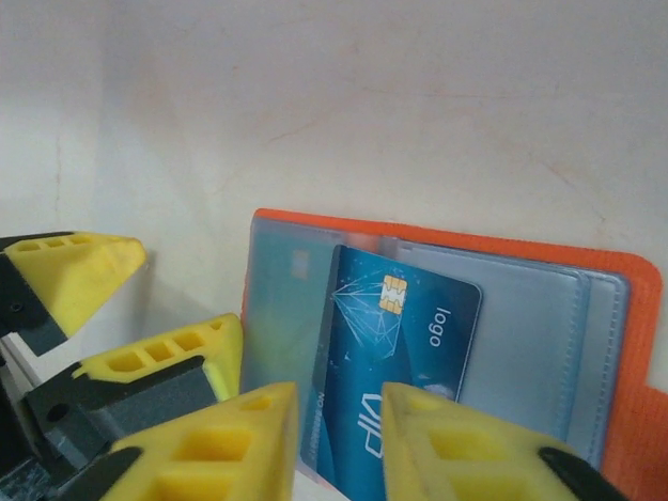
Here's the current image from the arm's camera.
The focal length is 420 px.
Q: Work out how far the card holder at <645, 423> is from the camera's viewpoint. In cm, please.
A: 9.8 cm
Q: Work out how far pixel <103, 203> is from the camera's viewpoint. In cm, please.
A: 29.3 cm
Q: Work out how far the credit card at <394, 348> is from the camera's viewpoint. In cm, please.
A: 13.3 cm
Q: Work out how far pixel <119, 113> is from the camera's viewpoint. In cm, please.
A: 27.4 cm
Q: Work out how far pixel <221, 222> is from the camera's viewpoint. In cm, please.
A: 20.6 cm
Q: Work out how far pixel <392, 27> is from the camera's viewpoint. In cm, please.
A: 14.3 cm
